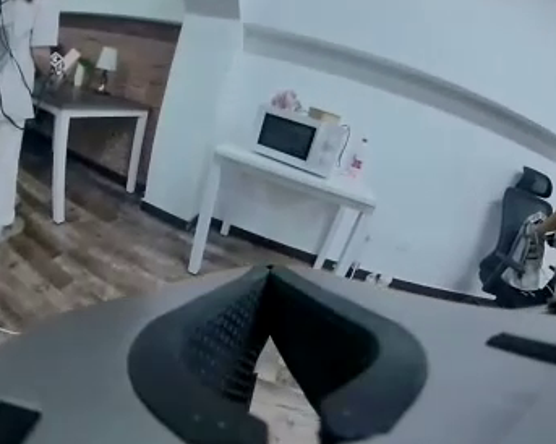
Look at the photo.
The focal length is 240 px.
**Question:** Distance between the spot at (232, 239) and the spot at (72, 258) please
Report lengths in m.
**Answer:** 1.06

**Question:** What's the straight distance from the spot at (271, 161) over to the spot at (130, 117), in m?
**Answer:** 1.37

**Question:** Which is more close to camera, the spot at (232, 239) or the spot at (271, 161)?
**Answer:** spot at (271, 161)

